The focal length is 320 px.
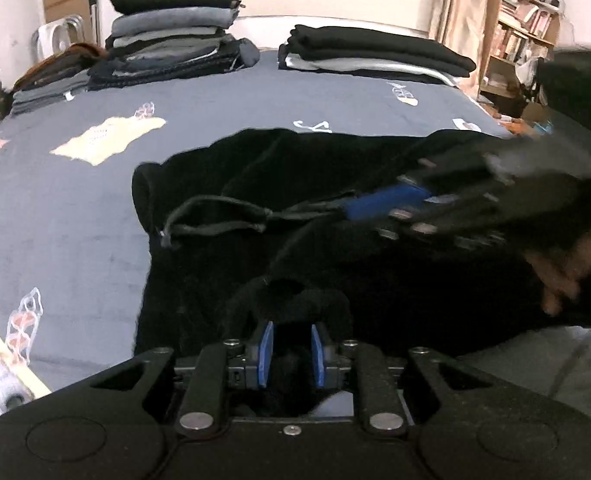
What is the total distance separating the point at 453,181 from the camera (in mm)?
182

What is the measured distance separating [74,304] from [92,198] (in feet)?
0.624

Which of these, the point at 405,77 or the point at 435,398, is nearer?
the point at 435,398

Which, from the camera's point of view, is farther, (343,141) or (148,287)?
(343,141)

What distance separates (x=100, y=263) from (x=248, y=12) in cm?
175.1

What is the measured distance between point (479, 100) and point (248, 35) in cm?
142.5

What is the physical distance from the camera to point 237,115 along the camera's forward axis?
591 mm

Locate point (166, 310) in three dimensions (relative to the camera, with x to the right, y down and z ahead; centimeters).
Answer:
(-9.8, 5.3, 23.0)

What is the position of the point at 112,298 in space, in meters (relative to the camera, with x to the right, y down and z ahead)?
(-0.181, 0.056, 0.280)

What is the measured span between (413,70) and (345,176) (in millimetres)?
611

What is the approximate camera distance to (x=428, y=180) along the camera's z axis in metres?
0.189

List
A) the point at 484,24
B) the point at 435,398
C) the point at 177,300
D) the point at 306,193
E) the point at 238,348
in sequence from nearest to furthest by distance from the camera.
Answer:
1. the point at 435,398
2. the point at 238,348
3. the point at 177,300
4. the point at 306,193
5. the point at 484,24

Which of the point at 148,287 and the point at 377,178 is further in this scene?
the point at 377,178

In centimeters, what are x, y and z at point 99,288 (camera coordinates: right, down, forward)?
(-20.2, 4.8, 28.8)

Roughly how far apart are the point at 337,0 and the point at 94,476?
2.017 meters

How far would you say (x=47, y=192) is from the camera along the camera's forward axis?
0.408m

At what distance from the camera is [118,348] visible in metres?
0.243

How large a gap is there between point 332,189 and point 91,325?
305mm

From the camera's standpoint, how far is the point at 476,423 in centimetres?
5.2

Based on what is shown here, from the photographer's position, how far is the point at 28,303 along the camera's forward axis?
26.3 centimetres

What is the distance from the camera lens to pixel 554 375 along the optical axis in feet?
0.725

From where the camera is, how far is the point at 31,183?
1.402 feet

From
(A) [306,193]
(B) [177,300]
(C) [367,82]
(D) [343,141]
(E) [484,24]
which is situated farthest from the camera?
(E) [484,24]
